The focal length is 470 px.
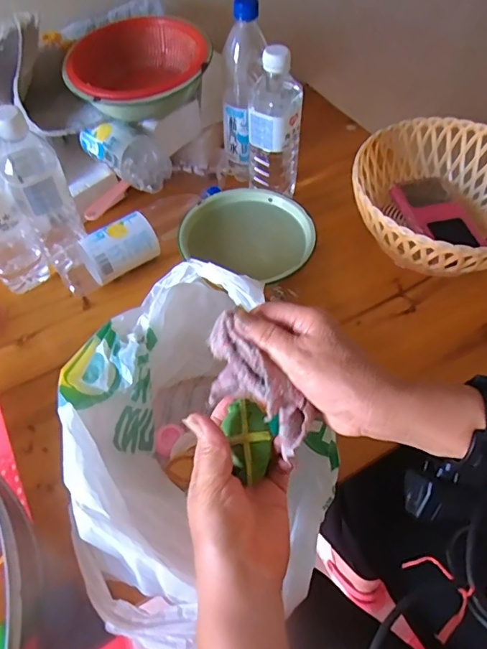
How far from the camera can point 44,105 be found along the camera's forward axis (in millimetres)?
638

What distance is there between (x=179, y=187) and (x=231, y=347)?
1.413 feet

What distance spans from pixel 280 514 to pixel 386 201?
488mm

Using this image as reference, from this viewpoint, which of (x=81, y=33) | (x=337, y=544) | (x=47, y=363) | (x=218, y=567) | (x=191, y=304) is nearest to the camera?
(x=218, y=567)

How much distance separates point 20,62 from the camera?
1.839ft

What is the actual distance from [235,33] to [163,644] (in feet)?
2.118

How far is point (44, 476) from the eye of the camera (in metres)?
0.482

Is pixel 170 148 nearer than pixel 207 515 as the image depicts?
No

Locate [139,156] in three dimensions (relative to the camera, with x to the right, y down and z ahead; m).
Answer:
(-0.130, -0.210, 0.590)

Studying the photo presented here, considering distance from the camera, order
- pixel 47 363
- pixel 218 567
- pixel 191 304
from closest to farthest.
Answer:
1. pixel 218 567
2. pixel 191 304
3. pixel 47 363

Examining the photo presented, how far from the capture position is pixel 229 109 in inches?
25.80

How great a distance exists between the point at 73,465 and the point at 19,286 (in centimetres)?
32.5

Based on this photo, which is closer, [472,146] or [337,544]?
[472,146]

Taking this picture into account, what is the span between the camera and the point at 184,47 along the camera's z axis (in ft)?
2.077

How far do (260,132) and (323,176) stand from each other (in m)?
0.175

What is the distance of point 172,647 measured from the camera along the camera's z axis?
0.347m

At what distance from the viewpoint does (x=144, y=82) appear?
0.678 meters

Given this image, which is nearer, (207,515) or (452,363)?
(207,515)

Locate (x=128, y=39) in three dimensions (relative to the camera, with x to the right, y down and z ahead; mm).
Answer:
(-158, -391, 647)

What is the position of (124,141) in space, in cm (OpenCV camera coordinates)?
(-15.1, -23.2, 59.9)

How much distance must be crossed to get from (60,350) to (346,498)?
0.396m

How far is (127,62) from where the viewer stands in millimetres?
660

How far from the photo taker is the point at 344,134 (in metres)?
0.813
